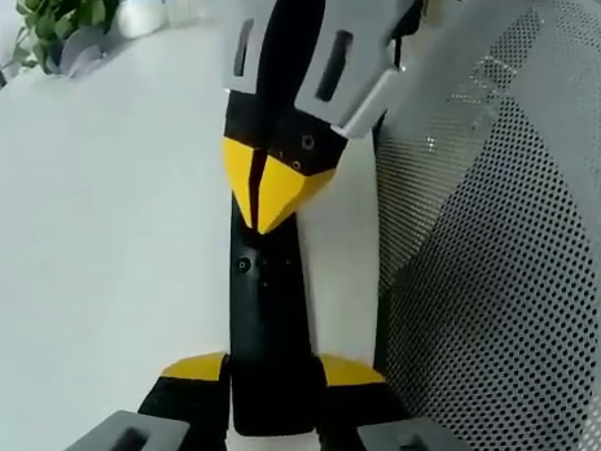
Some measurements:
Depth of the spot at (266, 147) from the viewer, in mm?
127 millimetres.

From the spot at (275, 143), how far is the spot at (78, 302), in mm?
164 millimetres.

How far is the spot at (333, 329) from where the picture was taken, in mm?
139 millimetres.

